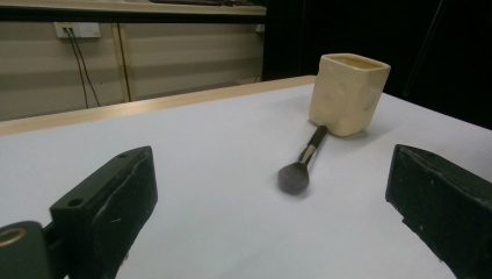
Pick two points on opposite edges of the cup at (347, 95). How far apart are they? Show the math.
Actual size ≈ 9.4 cm
Edge pixels: (315, 85), (376, 104)
Size in the image = √((376 - 315)² + (104 - 85)²) = 64 px
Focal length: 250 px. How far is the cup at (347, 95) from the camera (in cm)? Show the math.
Distance = focal length × actual size / size in the image = 250 × 9.4 / 64 = 36.7 cm
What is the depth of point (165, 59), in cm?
148.4
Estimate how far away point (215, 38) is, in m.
1.61
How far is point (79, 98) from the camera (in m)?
1.29
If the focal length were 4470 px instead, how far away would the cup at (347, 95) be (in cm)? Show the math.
Distance = focal length × actual size / size in the image = 4470 × 9.4 / 64 = 656.5 cm
